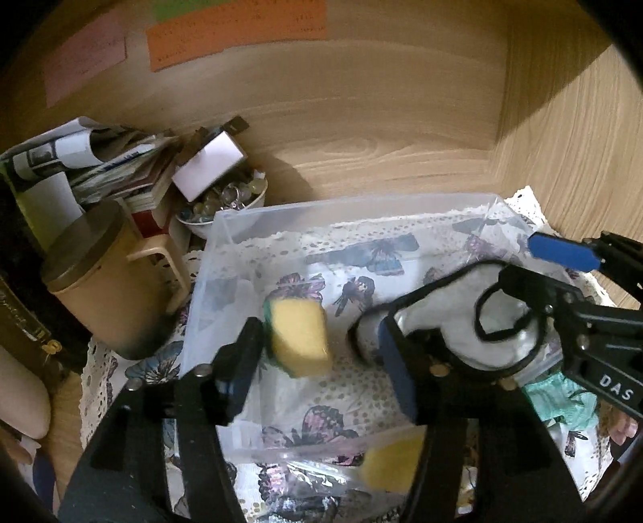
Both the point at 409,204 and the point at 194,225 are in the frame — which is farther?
the point at 194,225

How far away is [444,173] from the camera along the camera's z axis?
14.18 inches

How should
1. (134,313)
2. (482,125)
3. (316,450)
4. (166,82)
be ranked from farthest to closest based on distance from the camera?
(482,125), (166,82), (134,313), (316,450)

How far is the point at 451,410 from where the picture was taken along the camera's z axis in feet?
0.178

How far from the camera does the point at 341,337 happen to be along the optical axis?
0.581 feet

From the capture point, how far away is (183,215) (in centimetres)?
21.4

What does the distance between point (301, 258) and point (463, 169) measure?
0.337 m

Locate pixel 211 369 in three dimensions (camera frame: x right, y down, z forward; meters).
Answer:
(-0.039, 0.038, 0.075)

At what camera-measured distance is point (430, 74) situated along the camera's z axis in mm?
239

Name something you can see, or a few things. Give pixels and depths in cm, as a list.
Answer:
- yellow sponge [300, 338]: 11.3 cm

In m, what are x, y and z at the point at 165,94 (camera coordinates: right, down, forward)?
(-0.173, -0.186, 0.188)

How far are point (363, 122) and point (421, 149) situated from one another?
0.105 m

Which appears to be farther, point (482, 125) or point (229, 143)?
point (482, 125)

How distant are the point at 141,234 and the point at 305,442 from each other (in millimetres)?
221

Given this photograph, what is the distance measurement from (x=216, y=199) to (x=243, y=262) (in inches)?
2.87

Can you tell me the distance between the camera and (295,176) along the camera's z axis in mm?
310

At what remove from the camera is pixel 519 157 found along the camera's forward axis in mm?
285

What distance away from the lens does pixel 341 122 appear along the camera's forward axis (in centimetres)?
27.3
